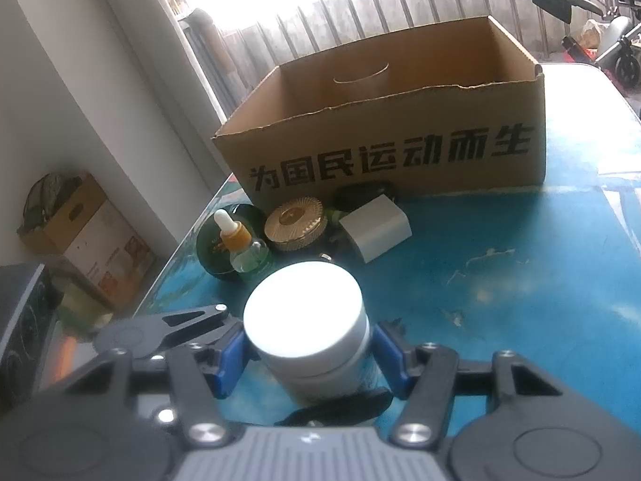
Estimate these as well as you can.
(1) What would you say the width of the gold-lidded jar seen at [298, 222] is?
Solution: 5.7 centimetres or so.
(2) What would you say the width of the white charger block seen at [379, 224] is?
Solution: 5.1 centimetres or so.
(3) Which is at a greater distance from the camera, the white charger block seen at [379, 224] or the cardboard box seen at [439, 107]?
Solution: Farther: the white charger block
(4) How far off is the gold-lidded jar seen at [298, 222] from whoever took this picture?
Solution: 30.8 centimetres, roughly.
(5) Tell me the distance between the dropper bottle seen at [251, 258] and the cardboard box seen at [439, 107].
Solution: ~19.6 centimetres
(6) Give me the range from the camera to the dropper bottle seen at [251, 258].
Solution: Estimated at 28.2 centimetres.
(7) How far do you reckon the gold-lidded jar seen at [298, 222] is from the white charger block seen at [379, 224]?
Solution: 7.1 centimetres or so.
